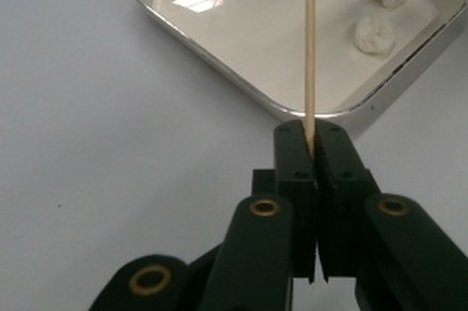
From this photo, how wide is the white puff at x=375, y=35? around 21 mm
